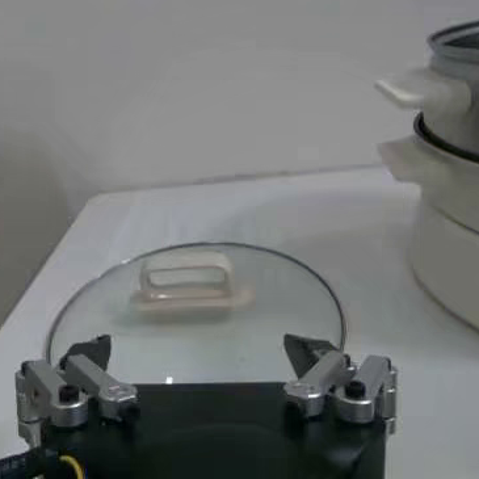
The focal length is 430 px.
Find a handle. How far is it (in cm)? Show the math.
Pixel: (424, 91)
Edge pixels: (379, 91), (470, 91)
Apparent span = 470 - 379 = 91 px
Real span ≈ 6.4 cm
Distance from the camera = focal length · real span / apparent span = 430 · 6.4 / 91 = 30.2 cm
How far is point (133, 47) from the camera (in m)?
0.650
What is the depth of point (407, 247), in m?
0.484
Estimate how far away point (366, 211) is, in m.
0.568
